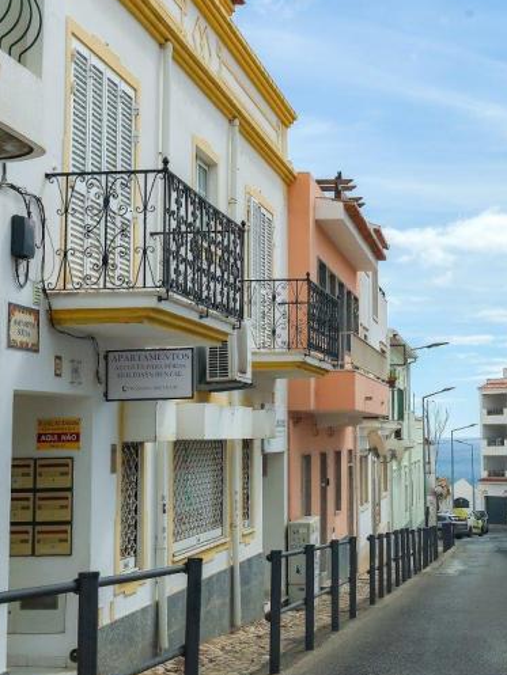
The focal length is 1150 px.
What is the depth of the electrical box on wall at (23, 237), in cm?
828.1
